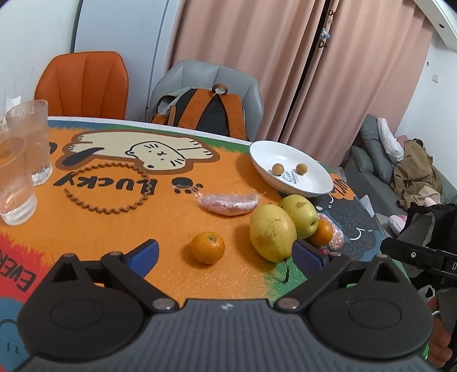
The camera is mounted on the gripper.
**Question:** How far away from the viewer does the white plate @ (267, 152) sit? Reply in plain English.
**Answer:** The depth of the white plate @ (267, 152) is 0.494 m.

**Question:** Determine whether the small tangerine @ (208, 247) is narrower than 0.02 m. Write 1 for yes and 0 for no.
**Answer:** 0

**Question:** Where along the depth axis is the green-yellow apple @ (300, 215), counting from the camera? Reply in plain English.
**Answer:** From the look of it, the green-yellow apple @ (300, 215) is 0.283 m from the camera.

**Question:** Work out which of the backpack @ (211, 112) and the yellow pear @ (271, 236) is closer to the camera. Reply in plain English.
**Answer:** Weighing the backpack @ (211, 112) against the yellow pear @ (271, 236) for camera distance, the nearer is the yellow pear.

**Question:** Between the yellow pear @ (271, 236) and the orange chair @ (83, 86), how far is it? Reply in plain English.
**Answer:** Going straight from the orange chair @ (83, 86) to the yellow pear @ (271, 236) covers 1.046 m.

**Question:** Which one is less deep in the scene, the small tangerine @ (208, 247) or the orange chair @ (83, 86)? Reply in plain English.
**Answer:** Of the small tangerine @ (208, 247) and the orange chair @ (83, 86), the shallower in depth is the small tangerine.

